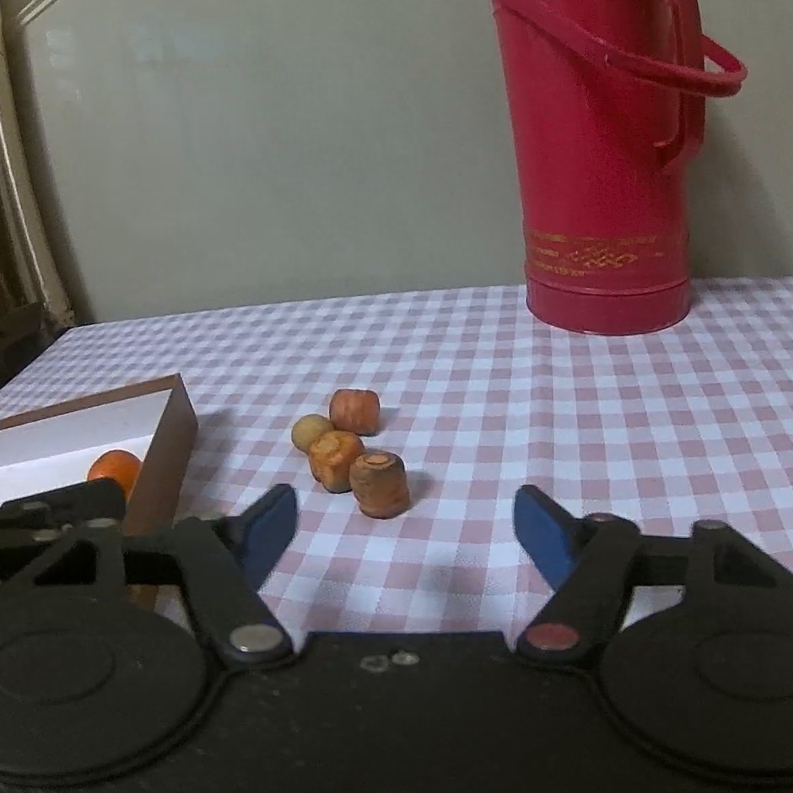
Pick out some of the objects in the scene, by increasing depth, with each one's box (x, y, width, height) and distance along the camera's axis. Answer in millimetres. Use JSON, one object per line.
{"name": "orange round fruit", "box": [87, 449, 55, 50], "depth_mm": 271}
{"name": "small round tan ball", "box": [291, 414, 43, 40], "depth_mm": 296}

